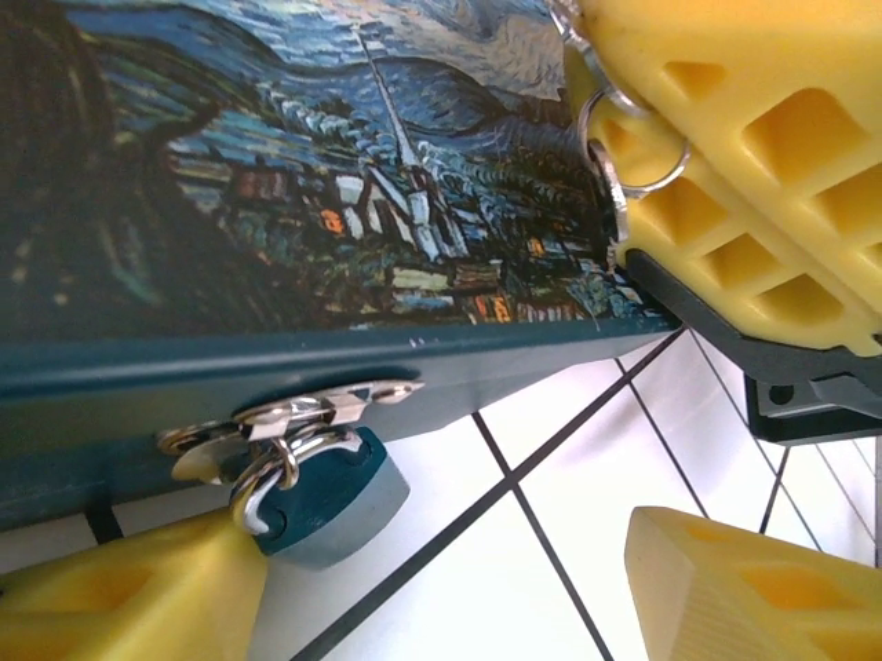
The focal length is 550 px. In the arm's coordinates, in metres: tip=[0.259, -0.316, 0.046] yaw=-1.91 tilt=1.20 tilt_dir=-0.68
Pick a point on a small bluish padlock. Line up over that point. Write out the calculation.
Small bluish padlock: pixel (328, 499)
Spot straight below the gripper: (332, 568)
Error right in the image ≈ -0.027 m
Error up in the image ≈ -0.002 m
Image right, in the arm's axes = (cos(yaw), sin(yaw)) = (cos(-1.91), sin(-1.91)) = (-0.333, -0.943)
Image up, in the arm's axes = (-sin(yaw), cos(yaw)) = (0.943, -0.333)
Move = error right · image right + error up · image up = -0.027 · (-0.333, -0.943) + (-0.002) · (0.943, -0.333) = (0.007, 0.026) m
Target = tip + move = (0.259, -0.316) + (0.007, 0.026) = (0.266, -0.290) m
Distance to move = √(0.007² + 0.026²) = 0.027 m
Lined up already (within 0.02 m)? 0.027 ≥ 0.02, so no
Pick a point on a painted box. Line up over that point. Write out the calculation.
Painted box: pixel (276, 207)
Spot straight below the gripper: (332, 568)
Error right in the image ≈ -0.052 m
Error up in the image ≈ 0.013 m
Image right, in the arm's axes = (cos(yaw), sin(yaw)) = (cos(-1.91), sin(-1.91)) = (-0.333, -0.943)
Image up, in the arm's axes = (-sin(yaw), cos(yaw)) = (0.943, -0.333)
Move = error right · image right + error up · image up = -0.052 · (-0.333, -0.943) + 0.013 · (0.943, -0.333) = (0.030, 0.045) m
Target = tip + move = (0.259, -0.316) + (0.030, 0.045) = (0.289, -0.271) m
Distance to move = √(0.030² + 0.045²) = 0.054 m
Lined up already (within 0.02 m)? 0.054 ≥ 0.02, so no
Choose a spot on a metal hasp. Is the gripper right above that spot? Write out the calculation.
Metal hasp: pixel (283, 413)
Spot straight below the gripper: (332, 568)
Error right in the image ≈ -0.042 m
Error up in the image ≈ 0.000 m
Image right, in the arm's axes = (cos(yaw), sin(yaw)) = (cos(-1.91), sin(-1.91)) = (-0.333, -0.943)
Image up, in the arm's axes = (-sin(yaw), cos(yaw)) = (0.943, -0.333)
Move = error right · image right + error up · image up = -0.042 · (-0.333, -0.943) + 0.000 · (0.943, -0.333) = (0.014, 0.040) m
Target = tip + move = (0.259, -0.316) + (0.014, 0.040) = (0.273, -0.276) m
Distance to move = √(0.014² + 0.040²) = 0.042 m
Lined up (within 0.02 m)? 0.042 ≥ 0.02, so no
